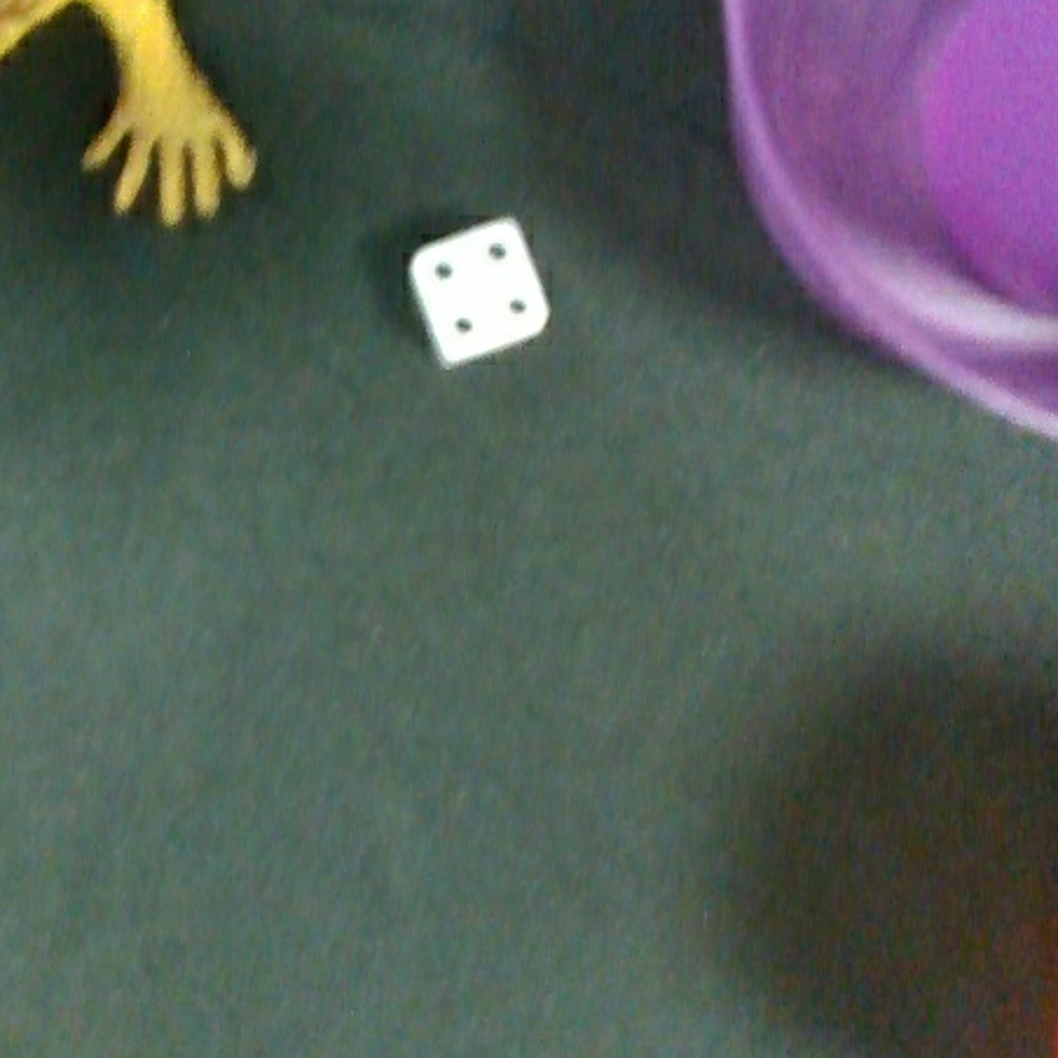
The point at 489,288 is 0.6 inches above the table.
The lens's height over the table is 8.7 inches.
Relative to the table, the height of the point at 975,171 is 0.0 inches.
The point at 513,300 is 0.6 inches above the table.
